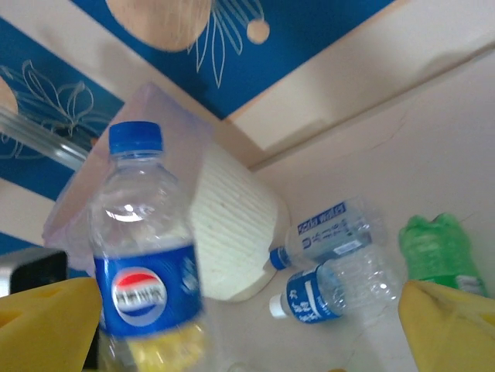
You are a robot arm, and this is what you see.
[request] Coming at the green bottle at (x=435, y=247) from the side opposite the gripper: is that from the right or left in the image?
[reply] Right
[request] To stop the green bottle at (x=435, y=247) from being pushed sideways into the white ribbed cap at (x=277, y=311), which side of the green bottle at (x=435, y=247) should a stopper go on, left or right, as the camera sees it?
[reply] Left
